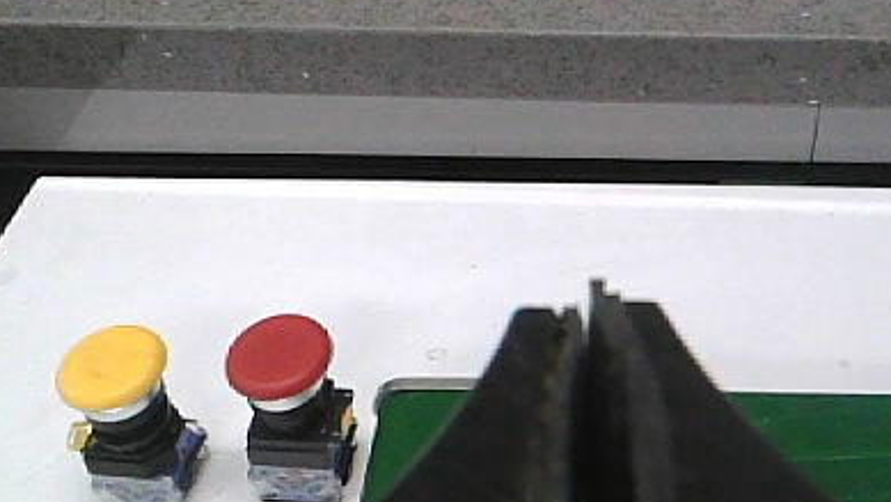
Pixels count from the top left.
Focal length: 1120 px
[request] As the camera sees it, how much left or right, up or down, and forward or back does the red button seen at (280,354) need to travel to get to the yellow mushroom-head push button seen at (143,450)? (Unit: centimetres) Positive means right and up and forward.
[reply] [-5.5, -3.9, 1.3]
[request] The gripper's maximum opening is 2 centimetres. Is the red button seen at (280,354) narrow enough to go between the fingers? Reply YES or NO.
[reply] NO.
